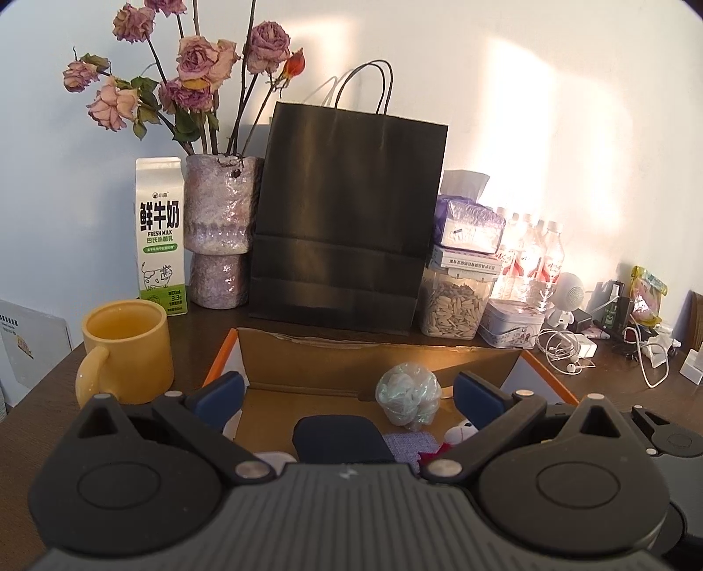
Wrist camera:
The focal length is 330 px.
Prompt: Could you work out the distance between the yellow ceramic mug near (128, 352) and the spot at pixel (372, 199)?
Response: 36.4cm

Prompt: Could you work out the distance between the dark blue soft pouch near (338, 435) and the green-and-white milk carton near (159, 237)?
Response: 35.7cm

Prompt: Could you work out the distance between the black paper carrier bag near (347, 220) and the spot at pixel (450, 210)?
Response: 14.6cm

Prompt: Could you work out the distance between the spot at pixel (357, 152) and the spot at pixel (320, 121)?
Response: 7.0cm

